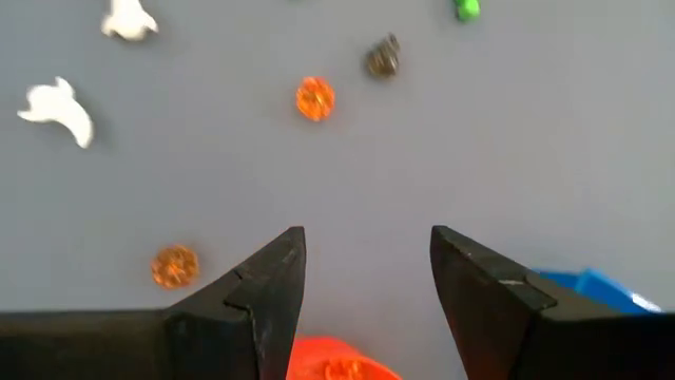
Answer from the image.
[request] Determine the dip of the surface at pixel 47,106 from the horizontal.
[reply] 13°.
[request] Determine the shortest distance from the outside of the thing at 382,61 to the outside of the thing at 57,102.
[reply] 0.16 m.
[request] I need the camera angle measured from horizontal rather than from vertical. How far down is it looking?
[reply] 73°.
